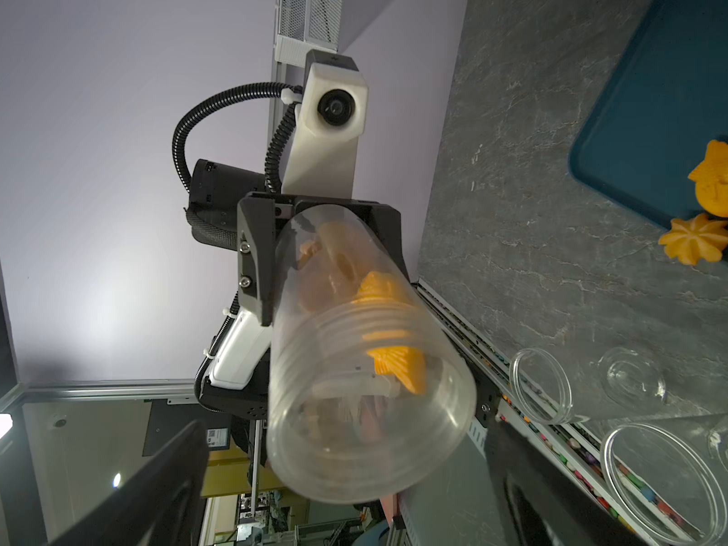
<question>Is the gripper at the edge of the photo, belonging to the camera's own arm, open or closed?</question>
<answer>It is open.</answer>
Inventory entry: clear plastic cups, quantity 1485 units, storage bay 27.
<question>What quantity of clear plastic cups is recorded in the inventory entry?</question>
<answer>The recorded quantity is 1485 units.</answer>
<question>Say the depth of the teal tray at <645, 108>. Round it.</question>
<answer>About 0.33 m.</answer>
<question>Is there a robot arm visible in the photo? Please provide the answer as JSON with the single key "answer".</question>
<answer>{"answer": "yes"}</answer>
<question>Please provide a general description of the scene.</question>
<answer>A white and black robot arm holds a clear container with orange objects visible inside it, beside a grey, marble-patterned surface. Further orange shapes lie on and near a teal tray, and several empty transparent containers stand along the edge of the surface. Pale walls and part of a room are visible in the background.</answer>
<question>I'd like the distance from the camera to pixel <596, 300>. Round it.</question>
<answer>It's roughly 0.37 m from the lens.</answer>
